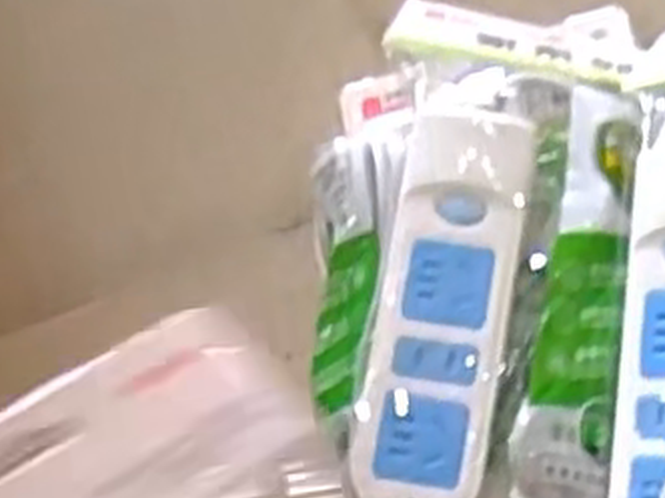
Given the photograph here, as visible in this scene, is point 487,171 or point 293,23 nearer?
point 487,171

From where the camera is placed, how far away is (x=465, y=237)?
52.9 centimetres

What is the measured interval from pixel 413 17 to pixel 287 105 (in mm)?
83

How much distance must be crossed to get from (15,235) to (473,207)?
9.69 inches

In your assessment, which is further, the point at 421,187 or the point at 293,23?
the point at 293,23

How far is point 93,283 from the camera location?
0.654 metres

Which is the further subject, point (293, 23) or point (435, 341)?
point (293, 23)

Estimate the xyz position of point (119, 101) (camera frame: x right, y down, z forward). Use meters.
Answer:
(-0.103, -0.072, 0.662)

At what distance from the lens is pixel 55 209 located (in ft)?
2.165

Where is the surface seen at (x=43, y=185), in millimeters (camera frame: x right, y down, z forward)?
(-140, -31, 663)

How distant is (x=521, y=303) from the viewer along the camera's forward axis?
1.733ft

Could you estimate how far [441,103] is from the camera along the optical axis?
1.794 feet

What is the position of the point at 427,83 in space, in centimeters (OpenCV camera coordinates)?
(4.0, -7.0, 55.5)

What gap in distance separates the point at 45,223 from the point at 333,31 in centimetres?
16.9

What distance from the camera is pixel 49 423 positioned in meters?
0.393

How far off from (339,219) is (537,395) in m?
0.136

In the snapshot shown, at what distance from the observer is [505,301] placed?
0.520 m

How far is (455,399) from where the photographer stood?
1.678 feet

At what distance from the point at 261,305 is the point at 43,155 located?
0.135 m

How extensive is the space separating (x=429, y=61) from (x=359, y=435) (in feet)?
0.538

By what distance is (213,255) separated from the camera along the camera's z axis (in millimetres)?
643
